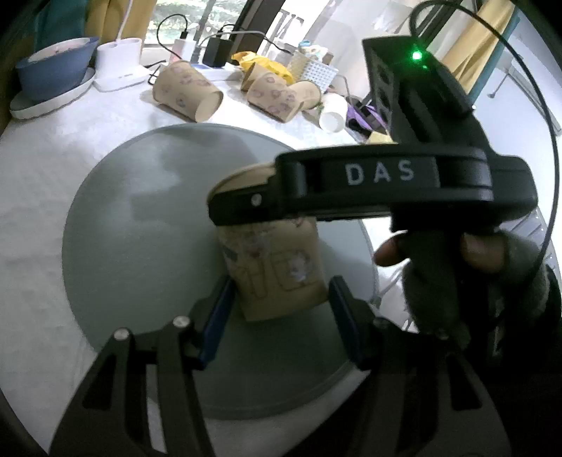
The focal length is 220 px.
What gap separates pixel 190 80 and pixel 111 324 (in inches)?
10.54

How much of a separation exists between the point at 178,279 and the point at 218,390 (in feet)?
0.27

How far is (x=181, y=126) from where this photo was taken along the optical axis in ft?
0.75

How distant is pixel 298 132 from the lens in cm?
35.5

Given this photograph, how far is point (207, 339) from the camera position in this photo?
74mm

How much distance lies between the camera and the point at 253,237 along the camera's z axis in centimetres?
11.4

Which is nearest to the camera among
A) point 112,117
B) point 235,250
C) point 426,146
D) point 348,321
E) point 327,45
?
point 426,146

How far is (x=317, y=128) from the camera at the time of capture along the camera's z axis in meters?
0.41

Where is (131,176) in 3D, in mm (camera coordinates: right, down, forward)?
(-136, -47, 160)

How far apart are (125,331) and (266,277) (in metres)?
0.08

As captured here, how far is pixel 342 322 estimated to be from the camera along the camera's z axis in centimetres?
9.3

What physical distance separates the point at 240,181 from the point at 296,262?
0.05 metres

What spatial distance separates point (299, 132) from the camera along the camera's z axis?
1.172 ft

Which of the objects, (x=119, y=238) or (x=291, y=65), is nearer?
(x=119, y=238)

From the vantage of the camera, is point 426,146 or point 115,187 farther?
point 115,187

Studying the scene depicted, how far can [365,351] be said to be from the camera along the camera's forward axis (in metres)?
0.07

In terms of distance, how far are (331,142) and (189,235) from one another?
0.33m

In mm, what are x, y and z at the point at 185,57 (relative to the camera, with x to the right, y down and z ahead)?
(-174, -317, 279)

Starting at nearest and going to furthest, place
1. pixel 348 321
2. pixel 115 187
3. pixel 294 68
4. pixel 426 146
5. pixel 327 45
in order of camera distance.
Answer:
pixel 426 146
pixel 348 321
pixel 115 187
pixel 294 68
pixel 327 45

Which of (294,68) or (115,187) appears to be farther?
(294,68)

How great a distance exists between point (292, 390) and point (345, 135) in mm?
475

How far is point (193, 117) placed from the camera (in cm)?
23.4

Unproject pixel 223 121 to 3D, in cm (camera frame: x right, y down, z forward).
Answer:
(-8.1, -15.5, 28.0)
